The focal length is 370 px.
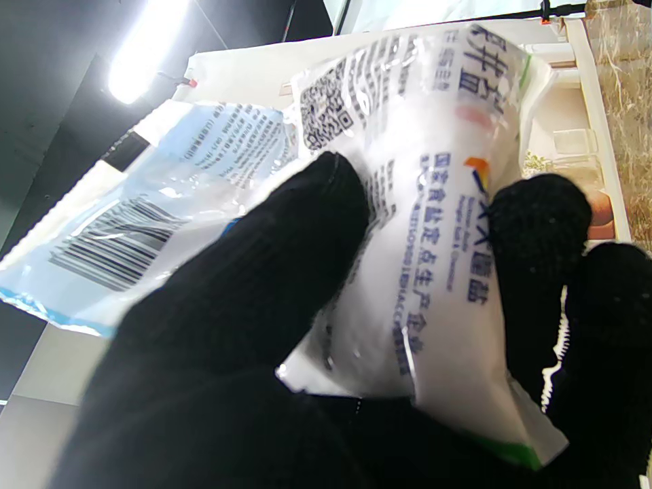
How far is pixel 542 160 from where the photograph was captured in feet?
2.346

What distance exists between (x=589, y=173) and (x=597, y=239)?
142 millimetres

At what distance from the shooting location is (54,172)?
2443 millimetres

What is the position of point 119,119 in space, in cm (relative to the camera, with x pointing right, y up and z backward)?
(-124.4, 75.9, -242.0)

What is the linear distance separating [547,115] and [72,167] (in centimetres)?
261.6

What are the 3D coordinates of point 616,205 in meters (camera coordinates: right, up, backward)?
(0.463, 0.063, -0.542)

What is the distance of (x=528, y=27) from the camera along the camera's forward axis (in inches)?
38.18

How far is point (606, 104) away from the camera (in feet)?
1.852

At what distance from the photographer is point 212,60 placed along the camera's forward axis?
142.5cm

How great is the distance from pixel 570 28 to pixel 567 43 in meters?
0.030

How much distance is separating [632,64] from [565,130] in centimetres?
25.5

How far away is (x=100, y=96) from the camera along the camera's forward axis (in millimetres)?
2453

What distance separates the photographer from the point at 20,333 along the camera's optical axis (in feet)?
7.265

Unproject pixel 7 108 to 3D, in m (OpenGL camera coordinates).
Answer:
(-1.664, 0.715, -2.141)

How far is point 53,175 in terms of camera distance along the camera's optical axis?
2441 mm

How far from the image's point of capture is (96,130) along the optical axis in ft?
7.979
